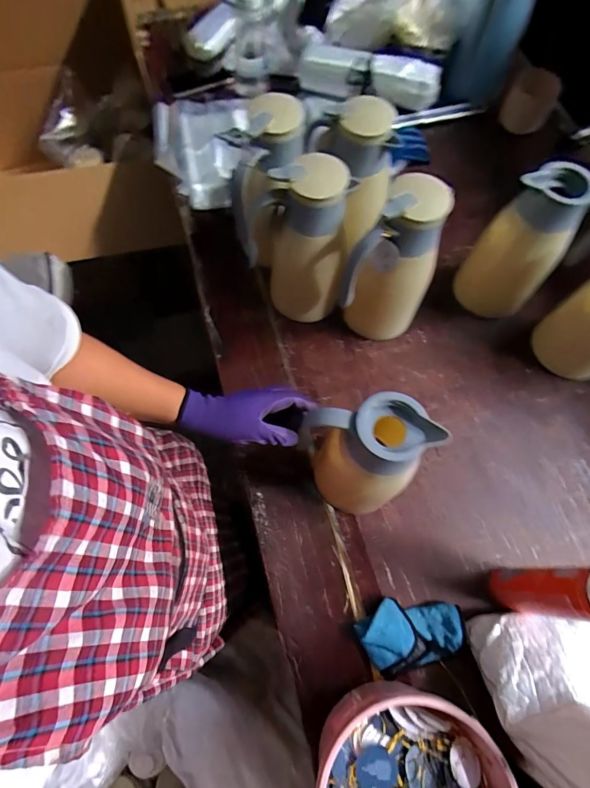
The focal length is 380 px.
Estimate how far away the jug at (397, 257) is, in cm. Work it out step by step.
Endpoints: (435, 176), (358, 336)
Real size ≈ 29.4 cm
Size in the image = √((435 − 358)² + (336 − 176)²) = 178 px
Depth = focal length × real size / size in the image = 380 × 29.4 / 178 = 62.8 cm
